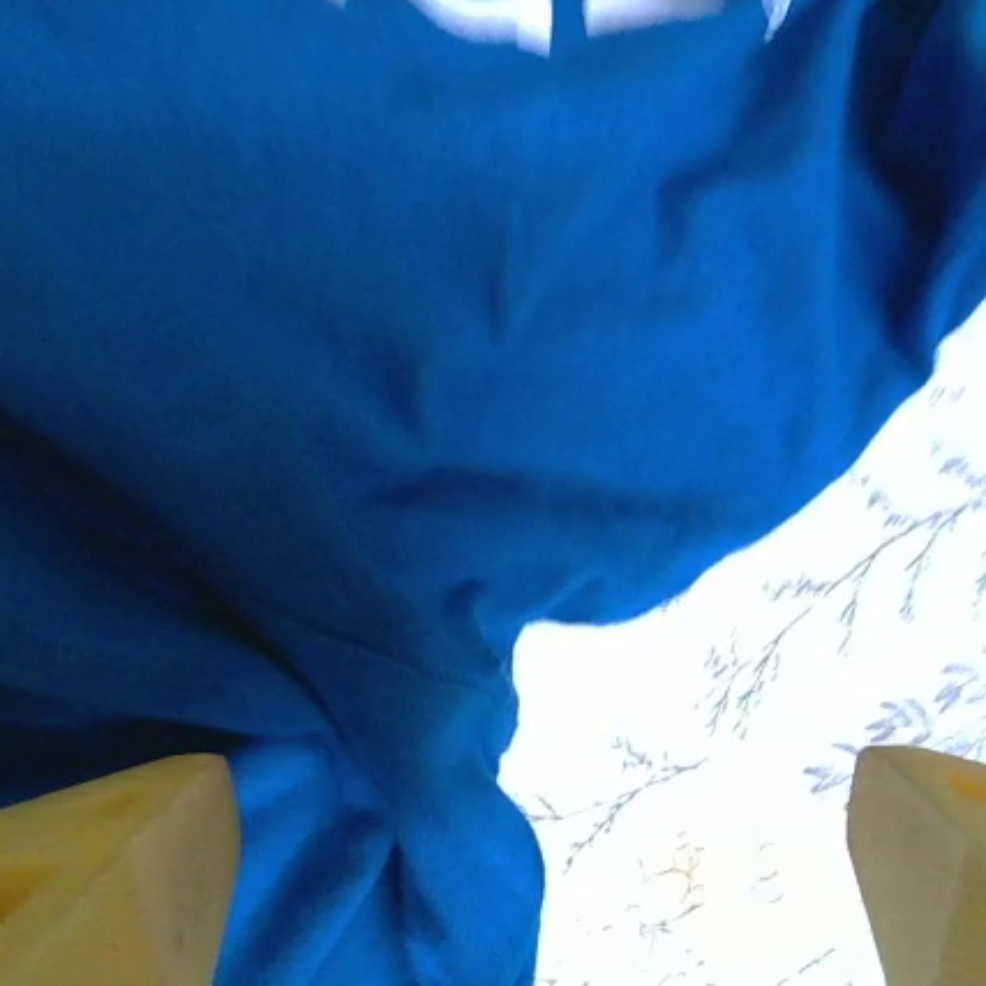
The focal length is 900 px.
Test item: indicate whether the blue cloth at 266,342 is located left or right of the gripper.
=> left
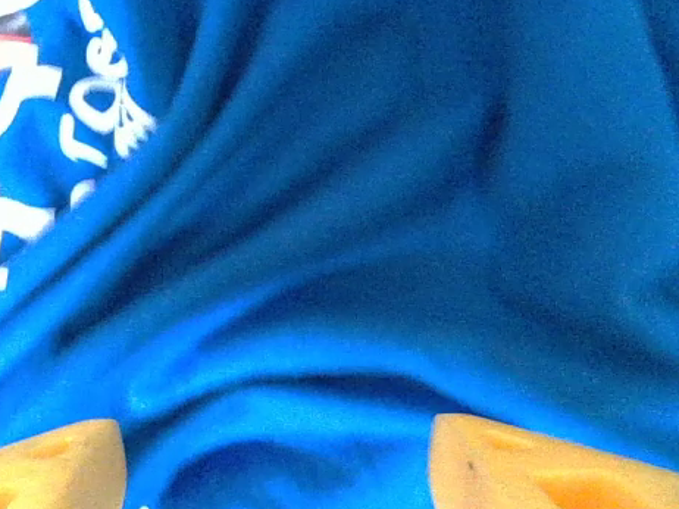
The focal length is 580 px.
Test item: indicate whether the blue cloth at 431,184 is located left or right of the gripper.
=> right
